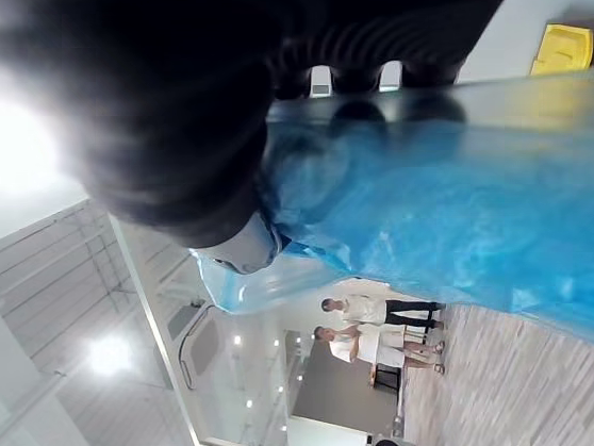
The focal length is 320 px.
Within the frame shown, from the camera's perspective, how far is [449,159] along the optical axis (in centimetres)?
8.1

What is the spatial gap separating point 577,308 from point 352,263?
0.051 metres

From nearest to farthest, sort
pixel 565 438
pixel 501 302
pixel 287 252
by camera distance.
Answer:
1. pixel 501 302
2. pixel 287 252
3. pixel 565 438

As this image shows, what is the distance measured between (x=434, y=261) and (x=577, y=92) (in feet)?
0.178

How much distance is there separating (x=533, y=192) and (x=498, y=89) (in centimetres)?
3.5

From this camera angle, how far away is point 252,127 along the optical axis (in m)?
0.067

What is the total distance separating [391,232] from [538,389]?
6.855ft

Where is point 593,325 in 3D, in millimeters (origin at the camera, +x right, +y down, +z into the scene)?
(64, 22, 68)

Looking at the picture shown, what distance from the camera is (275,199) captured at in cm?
8.7

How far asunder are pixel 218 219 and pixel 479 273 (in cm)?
6.5

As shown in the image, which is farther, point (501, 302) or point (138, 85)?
point (501, 302)

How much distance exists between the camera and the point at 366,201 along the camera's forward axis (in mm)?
87

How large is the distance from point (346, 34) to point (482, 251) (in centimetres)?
6.1

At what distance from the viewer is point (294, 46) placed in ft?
0.265

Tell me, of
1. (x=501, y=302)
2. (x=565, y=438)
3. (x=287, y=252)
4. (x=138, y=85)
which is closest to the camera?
(x=138, y=85)

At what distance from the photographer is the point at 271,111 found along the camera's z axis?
94mm

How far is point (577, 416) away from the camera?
1.242m

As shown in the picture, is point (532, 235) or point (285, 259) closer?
point (532, 235)

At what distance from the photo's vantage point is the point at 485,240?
2.98 inches

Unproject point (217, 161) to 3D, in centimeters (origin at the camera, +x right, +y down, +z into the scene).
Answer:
(-1.6, -1.2, 6.4)

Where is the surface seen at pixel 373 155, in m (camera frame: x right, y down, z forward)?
(0.020, -0.018, 0.086)

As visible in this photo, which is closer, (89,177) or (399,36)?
(89,177)

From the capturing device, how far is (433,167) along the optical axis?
0.082 meters
